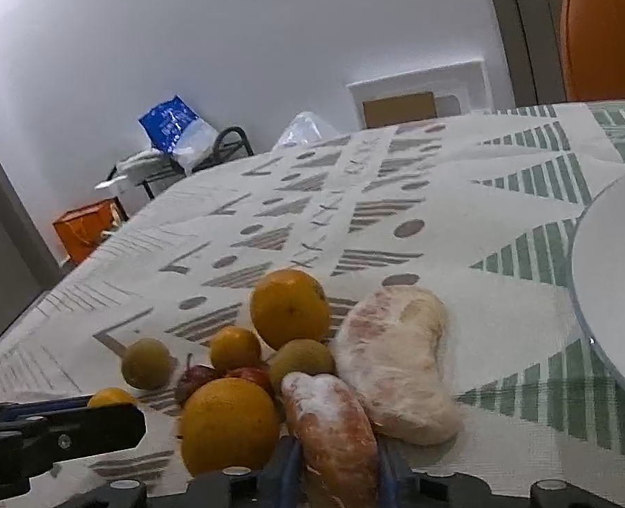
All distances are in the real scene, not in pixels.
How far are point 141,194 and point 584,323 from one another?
2197 millimetres

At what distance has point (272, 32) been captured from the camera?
1.719 metres

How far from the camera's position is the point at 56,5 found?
1.908 m

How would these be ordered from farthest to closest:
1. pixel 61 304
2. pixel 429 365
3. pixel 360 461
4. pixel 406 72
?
pixel 406 72, pixel 61 304, pixel 429 365, pixel 360 461

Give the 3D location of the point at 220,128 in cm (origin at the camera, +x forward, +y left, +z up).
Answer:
(200.8, 36.6, 50.5)

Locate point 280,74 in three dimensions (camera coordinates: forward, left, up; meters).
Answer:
(1.801, 0.121, 0.654)

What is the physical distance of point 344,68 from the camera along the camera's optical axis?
170.6cm

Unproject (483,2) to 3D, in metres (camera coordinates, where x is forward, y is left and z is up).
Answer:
(1.412, -0.511, 0.801)

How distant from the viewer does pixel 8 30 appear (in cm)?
205.6

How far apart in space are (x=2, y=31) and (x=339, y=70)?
5.743ft

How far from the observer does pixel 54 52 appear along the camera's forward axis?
2051mm

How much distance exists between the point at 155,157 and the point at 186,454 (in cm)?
197.8

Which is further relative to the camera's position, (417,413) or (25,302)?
(25,302)

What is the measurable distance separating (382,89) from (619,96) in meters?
1.194

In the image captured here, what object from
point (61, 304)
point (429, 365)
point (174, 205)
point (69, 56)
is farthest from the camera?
point (69, 56)

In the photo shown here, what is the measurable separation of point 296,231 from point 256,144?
1.705 m

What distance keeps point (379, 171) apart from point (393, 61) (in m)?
1.376

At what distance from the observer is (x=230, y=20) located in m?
1.739

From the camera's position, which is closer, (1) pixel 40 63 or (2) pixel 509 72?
(2) pixel 509 72

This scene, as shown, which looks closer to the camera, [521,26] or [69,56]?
[521,26]

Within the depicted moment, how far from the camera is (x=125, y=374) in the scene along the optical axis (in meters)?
0.256

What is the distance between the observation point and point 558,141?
1.119 ft

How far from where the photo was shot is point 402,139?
45.0 centimetres
